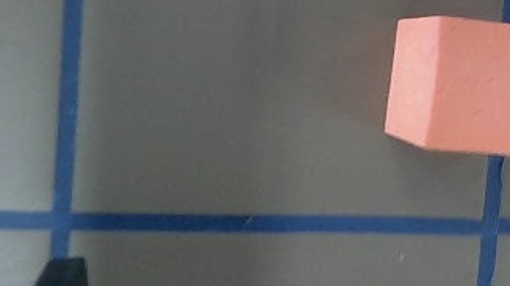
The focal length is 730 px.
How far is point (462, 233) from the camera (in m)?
0.417
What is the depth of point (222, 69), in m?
0.391
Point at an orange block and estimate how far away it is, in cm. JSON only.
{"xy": [468, 77], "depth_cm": 34.6}
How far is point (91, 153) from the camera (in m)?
0.385
